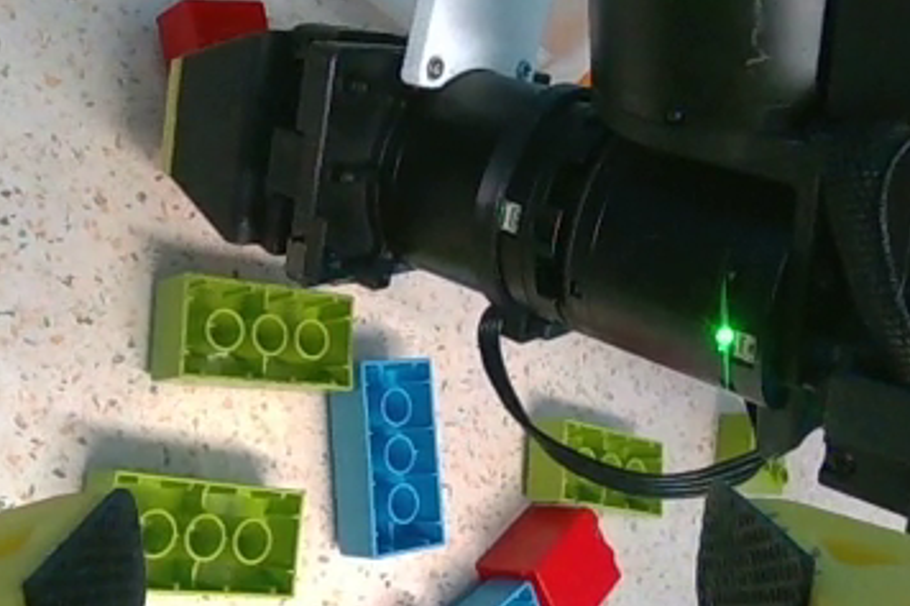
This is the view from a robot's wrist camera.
Input: With the camera held level facing south, which way from centre lies the green brick seen at (x=236, y=333), west or east?
(A) east (B) west
Output: (A) east
Input: A curtain drawn across the picture starting from the right side would cover which first, the blue brick seen at (x=384, y=423) or the green brick seen at (x=236, y=333)?
(A) the green brick (B) the blue brick
Output: (B) the blue brick
